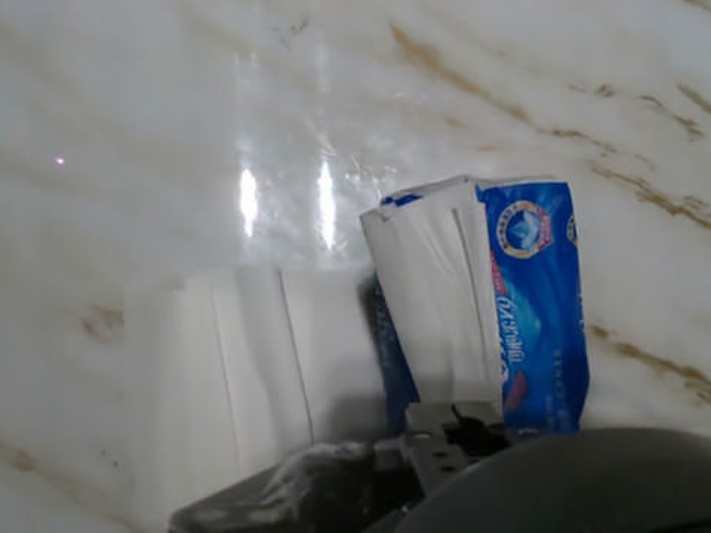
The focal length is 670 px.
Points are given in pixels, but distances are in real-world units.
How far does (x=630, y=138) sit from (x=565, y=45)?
0.067m

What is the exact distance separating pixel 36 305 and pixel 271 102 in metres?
0.180

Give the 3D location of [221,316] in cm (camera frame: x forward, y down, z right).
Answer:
(38.4, 2.9, -7.7)

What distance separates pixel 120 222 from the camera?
15.25 inches

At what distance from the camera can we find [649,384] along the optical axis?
396mm

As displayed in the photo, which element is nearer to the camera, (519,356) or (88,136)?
(519,356)

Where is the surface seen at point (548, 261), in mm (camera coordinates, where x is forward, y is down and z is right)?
(355, -3, 101)

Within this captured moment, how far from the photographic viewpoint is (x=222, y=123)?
392 mm

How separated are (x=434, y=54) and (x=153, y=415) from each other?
0.874 ft

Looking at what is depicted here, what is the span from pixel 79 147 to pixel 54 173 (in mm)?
21

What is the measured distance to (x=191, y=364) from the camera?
38.2cm

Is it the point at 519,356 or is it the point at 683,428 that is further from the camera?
the point at 683,428

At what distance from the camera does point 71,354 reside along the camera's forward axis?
0.384m

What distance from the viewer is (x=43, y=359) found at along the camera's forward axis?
38.3 cm

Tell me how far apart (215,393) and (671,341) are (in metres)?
0.266

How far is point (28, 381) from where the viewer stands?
1.255ft

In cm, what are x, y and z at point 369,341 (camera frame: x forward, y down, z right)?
(39.1, 4.4, 0.8)

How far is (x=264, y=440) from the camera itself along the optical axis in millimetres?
383

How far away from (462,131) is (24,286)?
27.1 cm

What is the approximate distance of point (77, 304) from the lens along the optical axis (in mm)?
385
